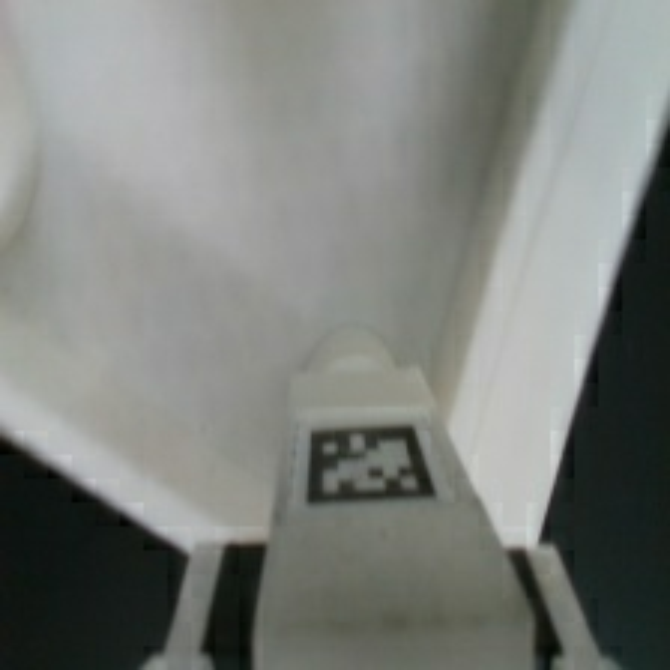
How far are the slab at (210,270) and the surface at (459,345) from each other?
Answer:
~7.1 cm
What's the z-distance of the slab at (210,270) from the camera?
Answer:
~13.6 cm
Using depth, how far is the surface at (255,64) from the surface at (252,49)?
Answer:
~0.2 cm
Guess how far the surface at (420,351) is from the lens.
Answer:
~13.9 cm
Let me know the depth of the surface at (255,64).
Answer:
~13.2 cm
